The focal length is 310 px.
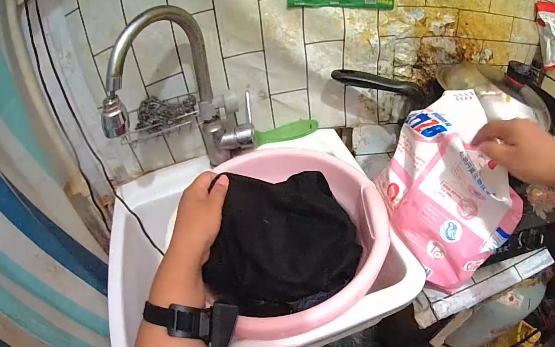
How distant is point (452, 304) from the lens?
410 mm

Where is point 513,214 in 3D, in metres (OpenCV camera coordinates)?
(0.288, 0.040, 0.301)

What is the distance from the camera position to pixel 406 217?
1.348 feet

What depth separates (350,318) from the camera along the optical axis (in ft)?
1.18

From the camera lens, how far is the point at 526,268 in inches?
16.34

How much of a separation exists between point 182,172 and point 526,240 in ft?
2.17

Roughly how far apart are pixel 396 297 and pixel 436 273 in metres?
0.07

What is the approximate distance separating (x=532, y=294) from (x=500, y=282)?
14.45 inches

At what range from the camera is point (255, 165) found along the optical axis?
1.831ft

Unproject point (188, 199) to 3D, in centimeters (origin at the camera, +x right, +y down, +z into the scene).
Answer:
(-11.4, 2.8, 38.3)

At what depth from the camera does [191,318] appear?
1.016 feet

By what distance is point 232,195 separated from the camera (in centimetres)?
43.8

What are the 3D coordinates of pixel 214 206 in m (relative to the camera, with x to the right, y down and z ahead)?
(-0.079, 0.038, 0.380)

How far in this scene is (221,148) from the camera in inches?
22.86

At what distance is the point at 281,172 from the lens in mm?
539
